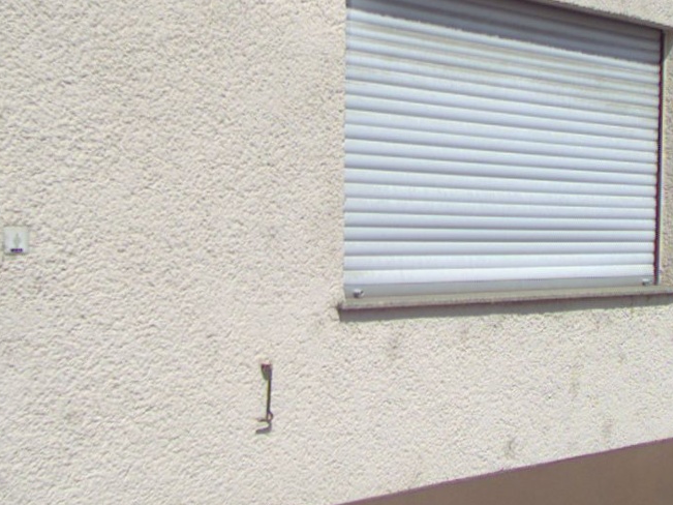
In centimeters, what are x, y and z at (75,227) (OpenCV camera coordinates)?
(-82, -8, 319)

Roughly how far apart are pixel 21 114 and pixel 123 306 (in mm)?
670

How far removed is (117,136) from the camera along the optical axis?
3.26 meters

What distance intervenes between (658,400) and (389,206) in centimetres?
191

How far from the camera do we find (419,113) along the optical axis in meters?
4.24

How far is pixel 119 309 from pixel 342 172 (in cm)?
105

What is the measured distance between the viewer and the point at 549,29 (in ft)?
15.5

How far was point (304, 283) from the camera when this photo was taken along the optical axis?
3.76m

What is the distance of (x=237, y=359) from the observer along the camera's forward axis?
11.7ft

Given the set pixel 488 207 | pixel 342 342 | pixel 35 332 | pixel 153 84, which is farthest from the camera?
pixel 488 207

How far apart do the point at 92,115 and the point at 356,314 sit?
1.26 metres

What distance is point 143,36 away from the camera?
10.9 feet

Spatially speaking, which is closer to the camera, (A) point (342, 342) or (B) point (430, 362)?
(A) point (342, 342)

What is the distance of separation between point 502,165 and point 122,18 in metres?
1.94

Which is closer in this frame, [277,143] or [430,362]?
[277,143]

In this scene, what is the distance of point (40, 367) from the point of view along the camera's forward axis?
311 cm

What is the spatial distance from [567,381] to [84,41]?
8.79 ft

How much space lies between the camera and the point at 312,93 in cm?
377

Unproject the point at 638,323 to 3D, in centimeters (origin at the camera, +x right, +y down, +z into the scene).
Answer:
(146, 33, 502)

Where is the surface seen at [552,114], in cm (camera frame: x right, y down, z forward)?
(99, -61, 475)

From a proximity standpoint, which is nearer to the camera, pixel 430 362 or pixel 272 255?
pixel 272 255

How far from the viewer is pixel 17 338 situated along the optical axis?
3.06 meters

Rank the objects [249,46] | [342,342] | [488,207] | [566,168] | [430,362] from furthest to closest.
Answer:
[566,168], [488,207], [430,362], [342,342], [249,46]
